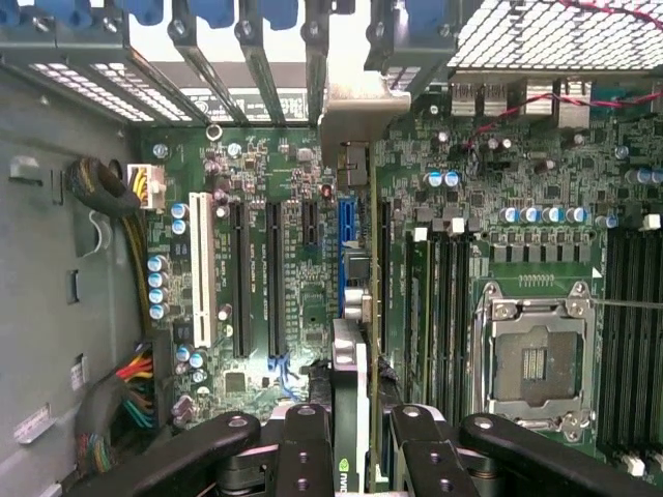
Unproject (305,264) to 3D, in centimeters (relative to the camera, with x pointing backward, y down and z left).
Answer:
(-24.0, 0.7, 1.5)

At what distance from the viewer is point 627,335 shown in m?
0.247

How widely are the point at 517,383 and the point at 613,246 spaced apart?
0.331 ft

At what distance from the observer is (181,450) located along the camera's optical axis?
86 millimetres

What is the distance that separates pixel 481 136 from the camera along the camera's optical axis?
23.6cm

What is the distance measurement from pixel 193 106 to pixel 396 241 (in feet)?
0.430

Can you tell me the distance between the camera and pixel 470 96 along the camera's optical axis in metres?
0.219

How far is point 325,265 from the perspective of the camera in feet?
0.788

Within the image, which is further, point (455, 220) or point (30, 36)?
point (455, 220)

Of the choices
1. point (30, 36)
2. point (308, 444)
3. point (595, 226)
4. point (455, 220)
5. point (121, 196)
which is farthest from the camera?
point (595, 226)

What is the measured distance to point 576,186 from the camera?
242 millimetres

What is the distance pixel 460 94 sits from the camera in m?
0.219

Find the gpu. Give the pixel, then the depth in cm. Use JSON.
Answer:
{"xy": [351, 374], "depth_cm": 12.8}

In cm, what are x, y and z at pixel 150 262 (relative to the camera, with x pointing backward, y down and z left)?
(-22.8, 0.5, 10.1)

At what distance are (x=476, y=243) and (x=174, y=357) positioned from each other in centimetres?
19.0

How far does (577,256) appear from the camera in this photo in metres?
0.242

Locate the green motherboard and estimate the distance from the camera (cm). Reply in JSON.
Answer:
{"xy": [270, 176], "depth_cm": 23.5}

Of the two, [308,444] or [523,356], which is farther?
[523,356]

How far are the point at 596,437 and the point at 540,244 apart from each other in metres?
0.130

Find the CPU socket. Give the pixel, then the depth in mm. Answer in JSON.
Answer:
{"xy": [534, 362], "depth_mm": 248}
